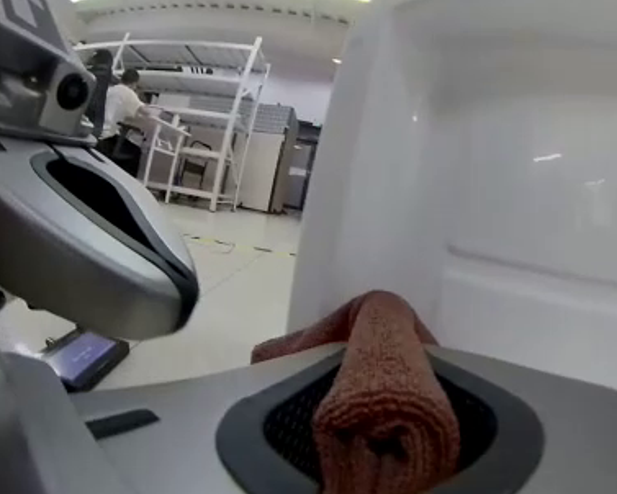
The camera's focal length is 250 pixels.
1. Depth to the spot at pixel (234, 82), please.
9.9 ft
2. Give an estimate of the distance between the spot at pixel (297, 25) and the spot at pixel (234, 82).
4.7 ft
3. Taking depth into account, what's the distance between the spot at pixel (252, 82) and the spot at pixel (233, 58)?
1.6 ft
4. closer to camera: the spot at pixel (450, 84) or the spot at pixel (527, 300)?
the spot at pixel (527, 300)
